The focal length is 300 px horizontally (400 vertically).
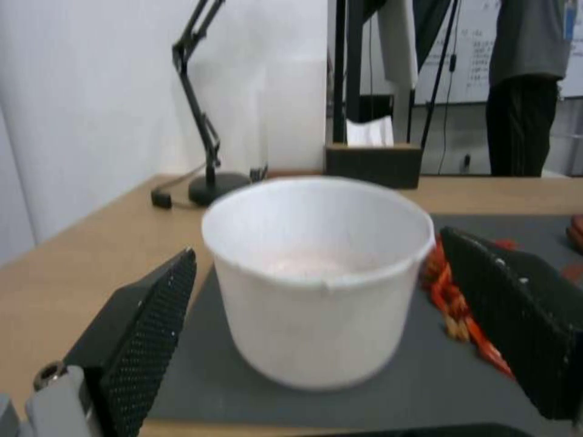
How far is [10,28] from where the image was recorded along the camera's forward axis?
2.610 feet

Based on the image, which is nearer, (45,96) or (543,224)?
(543,224)

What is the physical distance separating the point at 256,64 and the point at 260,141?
0.158 m

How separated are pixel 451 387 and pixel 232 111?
0.750 m

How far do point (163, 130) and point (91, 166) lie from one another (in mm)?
264

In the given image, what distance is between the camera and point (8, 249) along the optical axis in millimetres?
862

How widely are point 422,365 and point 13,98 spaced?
1161 millimetres

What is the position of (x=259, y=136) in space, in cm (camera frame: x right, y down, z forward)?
(-9.6, -17.8, 86.2)

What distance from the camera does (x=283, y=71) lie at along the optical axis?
31.57 inches

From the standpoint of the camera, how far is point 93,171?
921 mm

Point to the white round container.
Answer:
(315,277)

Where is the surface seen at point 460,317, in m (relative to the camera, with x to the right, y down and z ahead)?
(0.176, 0.078, 0.309)

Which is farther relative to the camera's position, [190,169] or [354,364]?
[190,169]

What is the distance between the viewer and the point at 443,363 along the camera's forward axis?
26.7cm

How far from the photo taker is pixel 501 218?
54.1cm

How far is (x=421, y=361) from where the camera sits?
26.8cm

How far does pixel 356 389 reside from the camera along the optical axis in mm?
249

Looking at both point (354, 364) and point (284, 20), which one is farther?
point (284, 20)
